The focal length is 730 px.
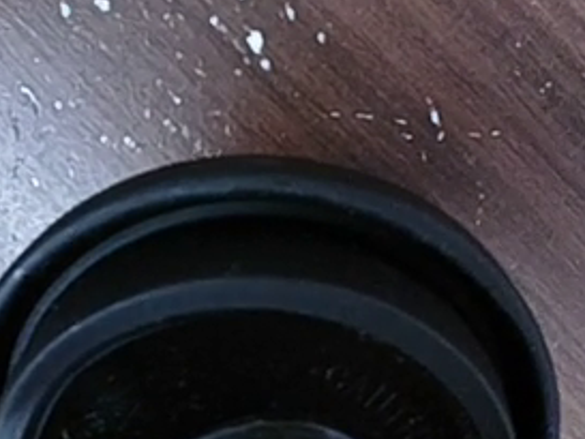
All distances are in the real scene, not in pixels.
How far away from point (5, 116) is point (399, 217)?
0.128 metres

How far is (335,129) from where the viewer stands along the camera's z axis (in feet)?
0.600

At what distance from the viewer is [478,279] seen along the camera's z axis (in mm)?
93

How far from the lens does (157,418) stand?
8.8cm

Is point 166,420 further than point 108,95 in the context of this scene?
No

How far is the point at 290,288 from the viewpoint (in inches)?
3.18

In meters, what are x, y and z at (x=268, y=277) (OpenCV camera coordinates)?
(-0.003, 0.006, 0.081)

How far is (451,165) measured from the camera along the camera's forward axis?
7.33 inches

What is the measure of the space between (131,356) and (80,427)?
0.50 inches

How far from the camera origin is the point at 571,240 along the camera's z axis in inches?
7.56

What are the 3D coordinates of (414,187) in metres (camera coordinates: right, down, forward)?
(0.032, -0.008, 0.187)

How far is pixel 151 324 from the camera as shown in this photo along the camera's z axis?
0.265 ft

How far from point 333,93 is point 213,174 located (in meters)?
0.097

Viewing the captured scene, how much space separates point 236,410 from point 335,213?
0.089ft

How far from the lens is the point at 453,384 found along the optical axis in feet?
0.278

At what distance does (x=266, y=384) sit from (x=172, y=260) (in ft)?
0.062

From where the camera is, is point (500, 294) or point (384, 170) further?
point (384, 170)

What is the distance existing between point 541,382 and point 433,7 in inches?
4.32

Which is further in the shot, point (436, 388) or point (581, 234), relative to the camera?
point (581, 234)

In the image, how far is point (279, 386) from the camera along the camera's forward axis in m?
0.087

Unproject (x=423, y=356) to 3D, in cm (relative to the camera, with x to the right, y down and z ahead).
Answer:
(1.5, 1.6, 8.4)
